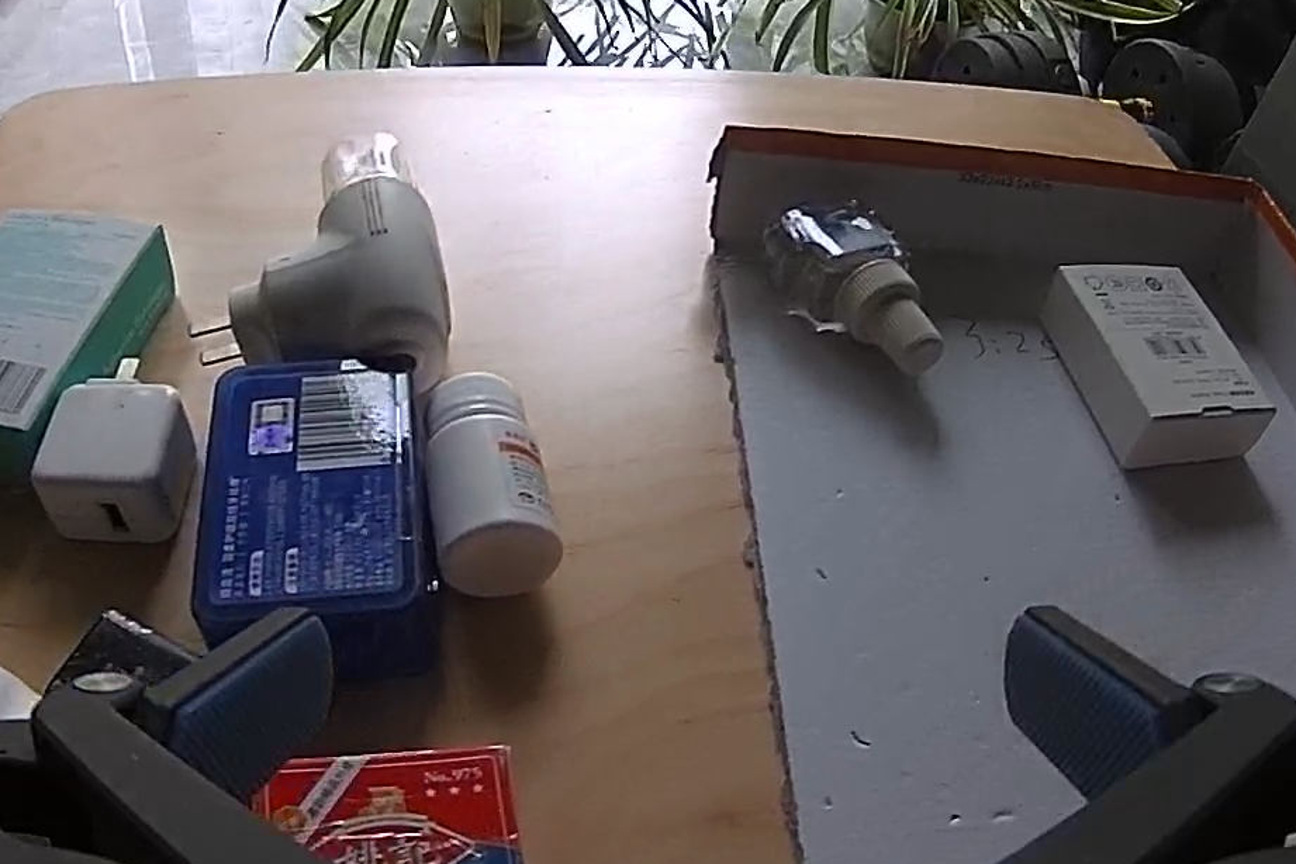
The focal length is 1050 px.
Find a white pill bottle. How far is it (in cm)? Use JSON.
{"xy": [494, 481], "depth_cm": 25.5}
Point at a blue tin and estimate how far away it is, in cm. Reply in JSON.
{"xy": [314, 496], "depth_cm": 24.4}
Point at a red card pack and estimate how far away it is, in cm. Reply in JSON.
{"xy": [403, 826], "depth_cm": 20.0}
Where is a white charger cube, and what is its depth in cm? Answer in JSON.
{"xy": [117, 456], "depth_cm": 25.0}
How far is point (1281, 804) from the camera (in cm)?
7.9
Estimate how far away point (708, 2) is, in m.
1.17
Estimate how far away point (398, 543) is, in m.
0.24
